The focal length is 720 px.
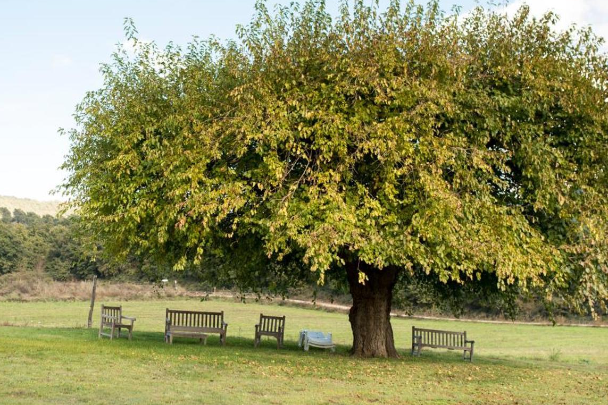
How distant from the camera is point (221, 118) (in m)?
19.8

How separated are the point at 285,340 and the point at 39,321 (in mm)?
13075

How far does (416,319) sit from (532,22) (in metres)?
41.0

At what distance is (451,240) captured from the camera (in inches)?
696

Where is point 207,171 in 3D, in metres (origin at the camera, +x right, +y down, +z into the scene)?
(-2.72, -0.86, 20.15)

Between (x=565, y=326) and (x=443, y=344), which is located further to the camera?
(x=565, y=326)

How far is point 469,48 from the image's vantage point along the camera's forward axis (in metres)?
21.5

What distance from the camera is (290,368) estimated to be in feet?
61.5

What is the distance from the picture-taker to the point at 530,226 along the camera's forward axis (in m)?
20.4

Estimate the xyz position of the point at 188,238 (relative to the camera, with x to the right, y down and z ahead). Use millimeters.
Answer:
(-3259, 1006, 20011)

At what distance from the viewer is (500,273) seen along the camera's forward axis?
58.0ft

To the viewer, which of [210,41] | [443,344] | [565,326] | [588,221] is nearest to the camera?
[588,221]

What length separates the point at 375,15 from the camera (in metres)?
21.0

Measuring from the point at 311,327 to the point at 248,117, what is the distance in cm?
2620

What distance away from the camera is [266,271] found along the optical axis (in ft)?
81.7

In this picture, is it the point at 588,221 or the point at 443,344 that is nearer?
the point at 588,221

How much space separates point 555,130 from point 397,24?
5.33 m

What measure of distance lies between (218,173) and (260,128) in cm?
188

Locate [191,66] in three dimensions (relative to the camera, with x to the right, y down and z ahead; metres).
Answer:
(-3.60, -4.34, 22.80)

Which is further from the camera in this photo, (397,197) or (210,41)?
(210,41)

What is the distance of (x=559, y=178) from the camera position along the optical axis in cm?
2011

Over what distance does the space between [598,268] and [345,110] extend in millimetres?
8691

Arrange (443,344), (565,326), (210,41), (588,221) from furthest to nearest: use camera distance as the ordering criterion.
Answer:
(565,326) → (443,344) → (210,41) → (588,221)
